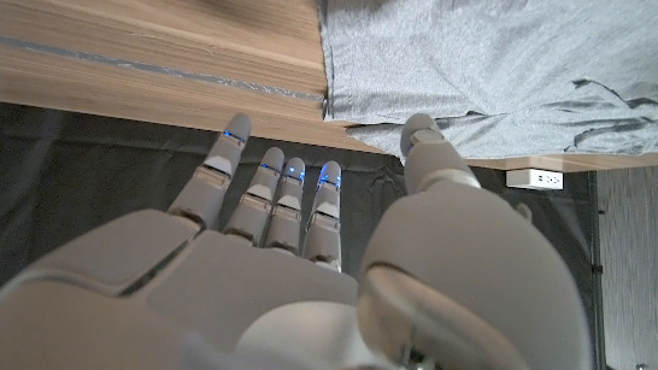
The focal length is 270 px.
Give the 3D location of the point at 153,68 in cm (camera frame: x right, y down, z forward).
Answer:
(-19.6, -12.0, 28.0)

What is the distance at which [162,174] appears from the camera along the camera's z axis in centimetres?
50.2

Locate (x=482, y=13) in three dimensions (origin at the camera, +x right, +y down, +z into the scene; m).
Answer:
(0.094, -0.098, 0.174)

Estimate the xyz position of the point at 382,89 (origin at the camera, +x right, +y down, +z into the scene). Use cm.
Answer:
(6.0, -10.1, 31.1)

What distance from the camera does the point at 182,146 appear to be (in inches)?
20.32

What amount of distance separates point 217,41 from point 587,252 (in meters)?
1.23

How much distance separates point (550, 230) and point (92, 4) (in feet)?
3.82

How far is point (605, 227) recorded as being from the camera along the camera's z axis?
1719 mm

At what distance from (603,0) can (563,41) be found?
0.186 feet

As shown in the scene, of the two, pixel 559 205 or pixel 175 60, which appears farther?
pixel 559 205

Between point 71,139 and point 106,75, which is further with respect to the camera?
point 71,139

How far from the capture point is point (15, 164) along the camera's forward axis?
41.5 centimetres

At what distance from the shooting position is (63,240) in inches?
17.30

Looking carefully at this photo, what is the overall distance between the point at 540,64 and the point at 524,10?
4.58 inches

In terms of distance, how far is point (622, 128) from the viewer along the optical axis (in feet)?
1.29

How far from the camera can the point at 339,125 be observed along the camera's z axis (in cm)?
47.8

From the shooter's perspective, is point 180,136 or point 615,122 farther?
point 180,136

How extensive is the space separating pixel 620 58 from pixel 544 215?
0.81 metres

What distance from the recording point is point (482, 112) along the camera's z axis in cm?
36.6

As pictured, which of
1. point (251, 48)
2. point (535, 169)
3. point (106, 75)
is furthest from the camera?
point (535, 169)

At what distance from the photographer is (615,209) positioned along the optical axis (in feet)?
5.54

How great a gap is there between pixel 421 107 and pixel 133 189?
0.52 meters

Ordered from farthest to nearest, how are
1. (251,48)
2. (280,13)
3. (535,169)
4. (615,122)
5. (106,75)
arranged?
(535,169)
(615,122)
(106,75)
(251,48)
(280,13)
